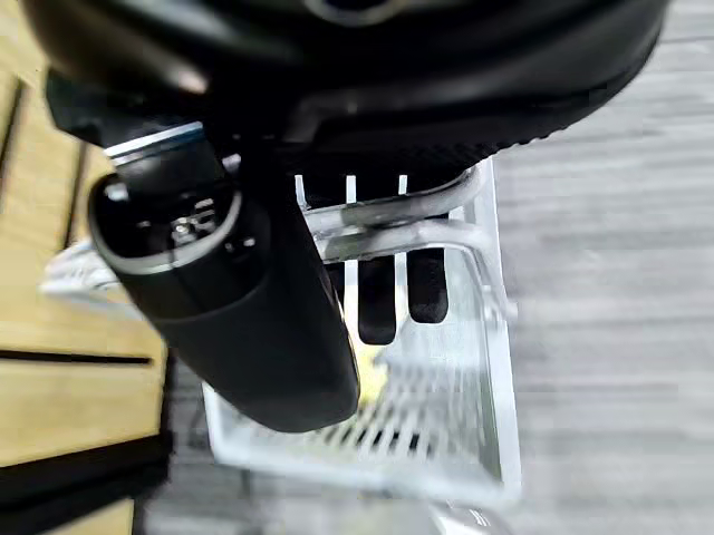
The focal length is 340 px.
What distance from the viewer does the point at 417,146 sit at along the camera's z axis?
2.21 inches

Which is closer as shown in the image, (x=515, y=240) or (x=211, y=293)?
(x=211, y=293)

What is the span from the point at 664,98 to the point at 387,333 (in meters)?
0.82

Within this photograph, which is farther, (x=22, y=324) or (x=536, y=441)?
(x=536, y=441)

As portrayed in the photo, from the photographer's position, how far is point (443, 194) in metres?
0.10

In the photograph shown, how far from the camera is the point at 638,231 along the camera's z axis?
1.853 feet

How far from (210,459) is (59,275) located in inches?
20.44

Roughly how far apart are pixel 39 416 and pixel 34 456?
4.3cm

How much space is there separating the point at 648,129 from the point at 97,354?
38.27 inches

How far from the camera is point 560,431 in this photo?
0.51 m

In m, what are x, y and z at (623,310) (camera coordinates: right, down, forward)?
(0.427, 0.050, 0.538)

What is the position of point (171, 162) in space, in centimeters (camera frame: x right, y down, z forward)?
(-2.7, -1.7, 5.0)

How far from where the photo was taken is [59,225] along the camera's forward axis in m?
0.42

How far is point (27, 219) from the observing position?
0.39 meters

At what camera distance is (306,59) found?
41 mm

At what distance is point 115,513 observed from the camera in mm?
484

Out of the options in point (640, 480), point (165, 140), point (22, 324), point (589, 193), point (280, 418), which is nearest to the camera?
point (165, 140)

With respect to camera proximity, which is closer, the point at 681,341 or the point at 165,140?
the point at 165,140

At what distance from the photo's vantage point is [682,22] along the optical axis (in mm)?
650

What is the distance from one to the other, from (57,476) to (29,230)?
0.29 metres

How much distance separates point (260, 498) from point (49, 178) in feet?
1.83

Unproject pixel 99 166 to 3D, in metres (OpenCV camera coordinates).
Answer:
(-0.373, -0.164, 0.493)

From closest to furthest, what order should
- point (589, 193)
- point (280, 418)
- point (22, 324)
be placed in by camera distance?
point (280, 418)
point (22, 324)
point (589, 193)
